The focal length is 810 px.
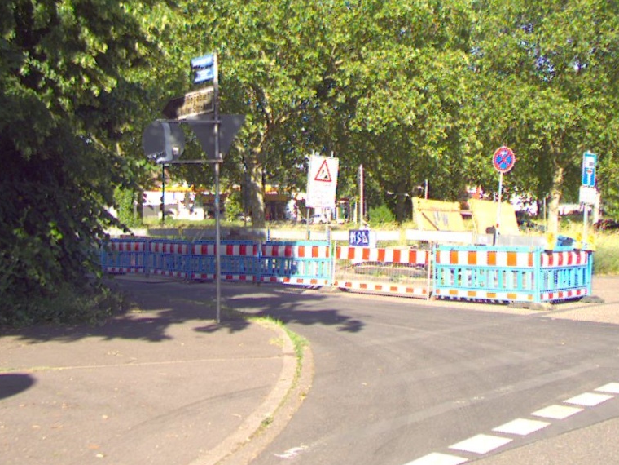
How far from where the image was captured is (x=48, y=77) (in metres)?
11.5

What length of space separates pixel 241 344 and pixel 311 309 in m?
4.56

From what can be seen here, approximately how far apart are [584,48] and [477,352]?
131 feet

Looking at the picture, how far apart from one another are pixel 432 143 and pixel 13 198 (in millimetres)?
19829

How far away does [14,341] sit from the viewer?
8.38 meters

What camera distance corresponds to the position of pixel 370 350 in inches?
382

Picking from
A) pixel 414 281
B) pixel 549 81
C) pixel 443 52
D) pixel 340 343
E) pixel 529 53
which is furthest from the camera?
pixel 549 81

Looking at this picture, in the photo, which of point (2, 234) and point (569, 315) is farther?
point (569, 315)

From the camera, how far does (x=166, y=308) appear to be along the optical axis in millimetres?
12227

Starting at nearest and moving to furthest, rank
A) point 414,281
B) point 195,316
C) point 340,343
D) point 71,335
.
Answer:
point 71,335, point 340,343, point 195,316, point 414,281

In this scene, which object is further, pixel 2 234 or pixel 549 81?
pixel 549 81

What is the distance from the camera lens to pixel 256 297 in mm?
16321

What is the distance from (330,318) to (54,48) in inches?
226

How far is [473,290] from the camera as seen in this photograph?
16132mm

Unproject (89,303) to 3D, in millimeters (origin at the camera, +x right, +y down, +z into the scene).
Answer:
(-2941, 914, 10537)

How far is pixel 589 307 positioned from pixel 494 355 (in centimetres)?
612

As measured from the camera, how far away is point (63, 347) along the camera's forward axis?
322 inches

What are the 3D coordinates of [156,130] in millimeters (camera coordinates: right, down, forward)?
(-2097, -1341, 10867)

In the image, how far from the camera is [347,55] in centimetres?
2907

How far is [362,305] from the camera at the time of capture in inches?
585

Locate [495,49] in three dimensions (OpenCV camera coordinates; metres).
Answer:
(9.60, -9.26, 43.82)

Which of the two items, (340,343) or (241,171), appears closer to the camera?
(340,343)

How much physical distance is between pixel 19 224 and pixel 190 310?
2.82 m
